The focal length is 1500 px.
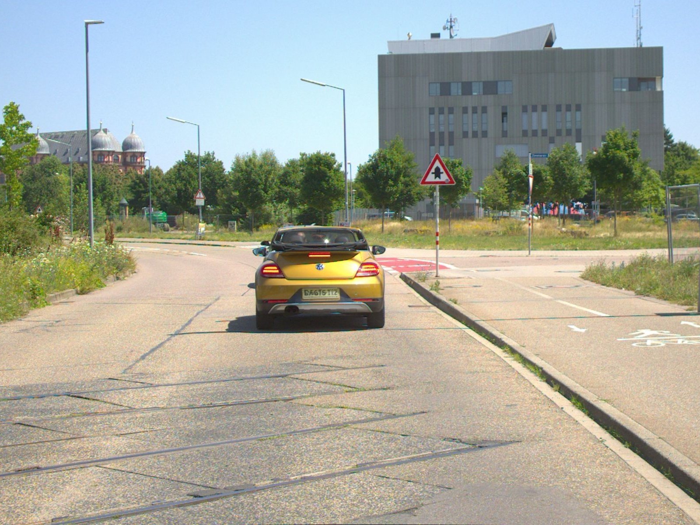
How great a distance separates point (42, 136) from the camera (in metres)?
50.1

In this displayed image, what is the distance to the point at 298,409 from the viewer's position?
12.3m

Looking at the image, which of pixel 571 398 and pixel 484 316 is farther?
pixel 484 316

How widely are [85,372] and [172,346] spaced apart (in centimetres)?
298

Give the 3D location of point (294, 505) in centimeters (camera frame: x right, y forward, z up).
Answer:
(-30, 810, -130)

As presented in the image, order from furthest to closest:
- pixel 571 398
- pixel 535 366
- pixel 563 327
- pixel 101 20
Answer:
pixel 101 20
pixel 563 327
pixel 535 366
pixel 571 398

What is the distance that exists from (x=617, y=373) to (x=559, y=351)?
239 cm

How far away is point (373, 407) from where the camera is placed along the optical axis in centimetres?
1231

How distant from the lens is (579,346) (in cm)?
1651

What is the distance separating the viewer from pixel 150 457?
9.93m

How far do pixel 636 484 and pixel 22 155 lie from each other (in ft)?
143

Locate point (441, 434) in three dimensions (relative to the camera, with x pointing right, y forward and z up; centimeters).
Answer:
(66, 1075, -122)

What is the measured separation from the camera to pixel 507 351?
55.5 ft

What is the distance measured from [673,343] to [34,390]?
22.9 ft

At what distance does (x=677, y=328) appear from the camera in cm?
1843

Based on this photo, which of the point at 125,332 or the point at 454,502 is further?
the point at 125,332

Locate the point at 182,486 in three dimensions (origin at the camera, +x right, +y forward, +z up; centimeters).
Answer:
(-99, 885, -131)

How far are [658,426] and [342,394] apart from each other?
3723 millimetres

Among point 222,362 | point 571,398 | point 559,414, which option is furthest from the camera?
point 222,362

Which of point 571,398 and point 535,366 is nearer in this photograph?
point 571,398

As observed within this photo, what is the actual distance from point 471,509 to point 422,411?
401 centimetres

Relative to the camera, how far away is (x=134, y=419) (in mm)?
11708

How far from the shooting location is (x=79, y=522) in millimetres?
7774
